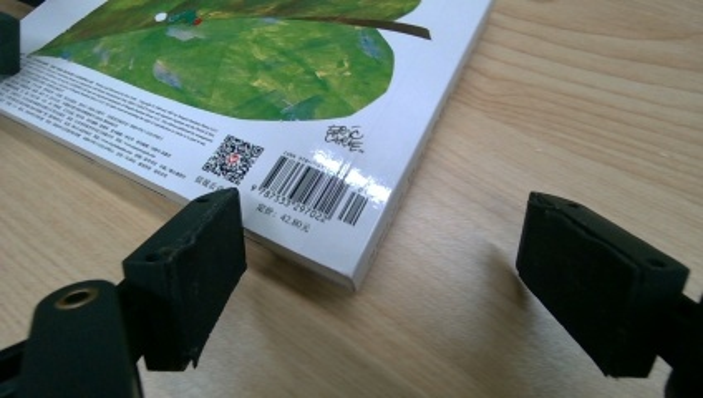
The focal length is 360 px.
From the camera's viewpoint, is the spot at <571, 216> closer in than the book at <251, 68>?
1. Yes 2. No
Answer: 1.
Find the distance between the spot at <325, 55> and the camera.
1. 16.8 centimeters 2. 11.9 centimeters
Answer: 2.
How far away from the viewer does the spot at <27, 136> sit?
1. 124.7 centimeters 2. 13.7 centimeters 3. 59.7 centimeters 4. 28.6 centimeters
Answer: 2.
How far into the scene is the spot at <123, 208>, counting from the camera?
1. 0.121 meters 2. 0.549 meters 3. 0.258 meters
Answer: 1.
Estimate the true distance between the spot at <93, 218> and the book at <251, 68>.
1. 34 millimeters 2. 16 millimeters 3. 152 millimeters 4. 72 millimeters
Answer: 4.
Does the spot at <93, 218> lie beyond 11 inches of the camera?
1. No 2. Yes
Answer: 1.
